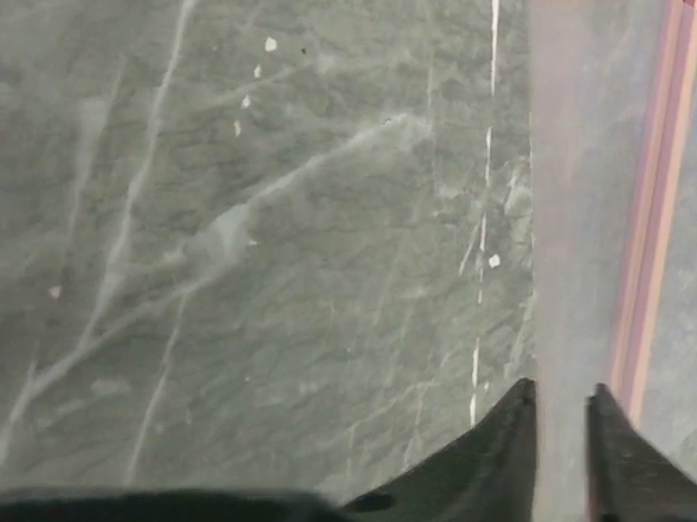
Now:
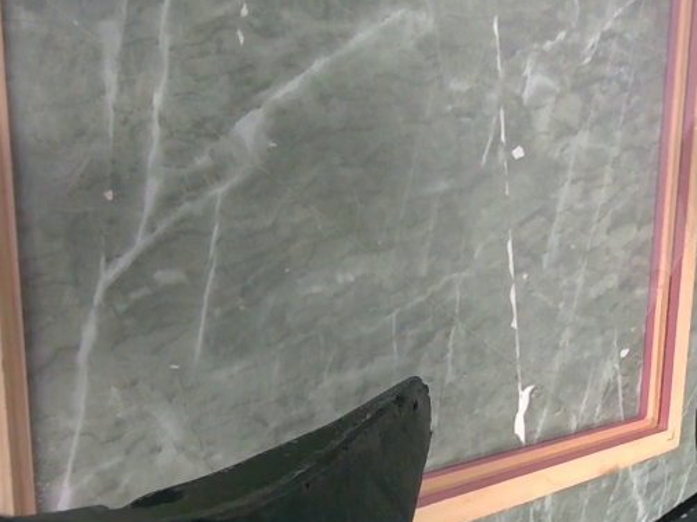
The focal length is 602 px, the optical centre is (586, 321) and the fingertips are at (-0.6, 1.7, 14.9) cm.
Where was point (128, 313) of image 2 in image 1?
[51, 429]
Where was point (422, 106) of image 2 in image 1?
[410, 210]
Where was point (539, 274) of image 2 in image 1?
[500, 383]
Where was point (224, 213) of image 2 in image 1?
[187, 315]
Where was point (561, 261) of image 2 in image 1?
[521, 370]
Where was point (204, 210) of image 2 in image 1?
[165, 311]
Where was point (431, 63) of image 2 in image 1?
[424, 168]
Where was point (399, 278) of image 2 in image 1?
[363, 388]
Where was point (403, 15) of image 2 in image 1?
[404, 120]
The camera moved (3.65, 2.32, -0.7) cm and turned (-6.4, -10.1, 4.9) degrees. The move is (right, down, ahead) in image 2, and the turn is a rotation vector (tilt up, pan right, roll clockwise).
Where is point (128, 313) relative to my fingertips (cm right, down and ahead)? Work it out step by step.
Same point in image 1: (51, 429)
Lens distortion: small
With the camera's turn undone = (51, 429) rotated by (6.4, 10.1, -4.9) degrees = (230, 387)
Disparity in x = 230 - 128 = 102 px
Pixels from centre = 230 - 586 = -356 px
Depth = (focal length * move right - pixels from centre * move ahead) / disparity = (602 * 3.65 - (-356) * (-0.7)) / 102 = (2197.3 - 249.2) / 102 = 1948.1 / 102 = 19.1 cm
Right of the camera ≈ -14.8 cm
Down from the camera ≈ -0.3 cm
Offset = (right, down, depth) - fingertips = (-14.8, -0.3, 19.1) - (-0.6, 1.7, 14.9) = (-14.2, -2.0, 4.2) cm
Between the fingers? no
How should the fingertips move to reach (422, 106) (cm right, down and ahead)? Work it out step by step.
Same point in image 1: (410, 210)
Lens distortion: small
With the camera's turn undone = (410, 210) rotated by (6.4, 10.1, -4.9) degrees = (506, 155)
Disparity in x = 506 - 422 = 84 px
Pixels from centre = 506 - 586 = -80 px
Depth = (focal length * move right - pixels from centre * move ahead) / disparity = (602 * 3.65 - (-80) * (-0.7)) / 84 = (2197.3 - 56) / 84 = 2141.3 / 84 = 25.5 cm
Right of the camera = (x - centre x) * depth / focal length = (422 - 586) * 25.5 / 602 = -6.9 cm
Down from the camera = (y - centre y) * depth / focal length = (106 - 321) * 25.5 / 602 = -9.1 cm
Offset = (right, down, depth) - fingertips = (-6.9, -9.1, 25.5) - (-0.6, 1.7, 14.9) = (-6.3, -10.8, 10.6) cm
Between the fingers? no
